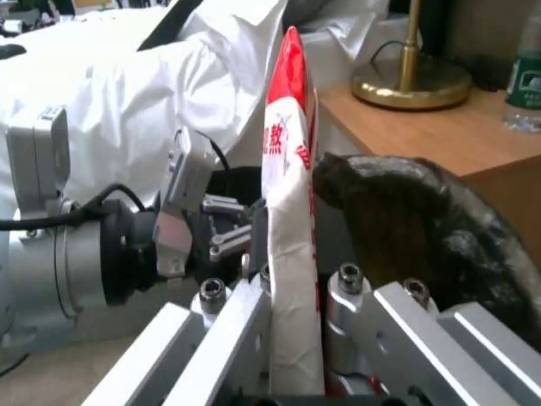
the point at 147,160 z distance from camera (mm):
555
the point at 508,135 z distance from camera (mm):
418
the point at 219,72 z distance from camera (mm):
538
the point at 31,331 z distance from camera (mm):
242
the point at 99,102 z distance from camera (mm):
529
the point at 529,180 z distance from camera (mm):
390
